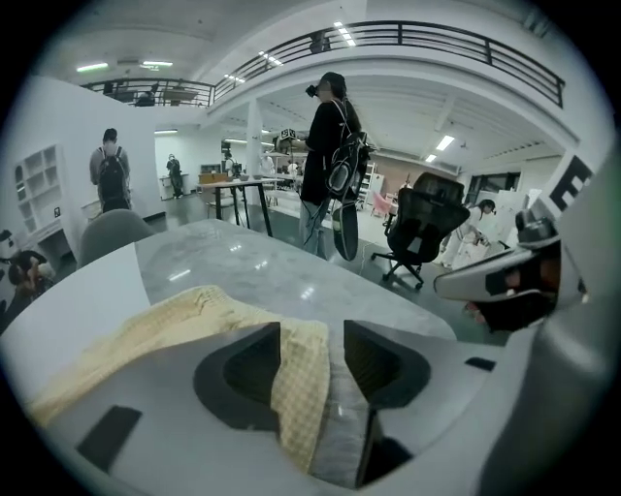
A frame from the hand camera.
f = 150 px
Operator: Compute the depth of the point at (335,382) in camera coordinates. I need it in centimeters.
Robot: 11
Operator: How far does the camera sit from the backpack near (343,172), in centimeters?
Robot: 78
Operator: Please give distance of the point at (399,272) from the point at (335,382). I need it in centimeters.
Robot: 178
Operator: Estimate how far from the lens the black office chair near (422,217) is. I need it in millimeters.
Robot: 956
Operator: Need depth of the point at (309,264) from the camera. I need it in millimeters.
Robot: 262
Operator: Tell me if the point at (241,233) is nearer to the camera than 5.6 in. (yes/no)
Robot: No.
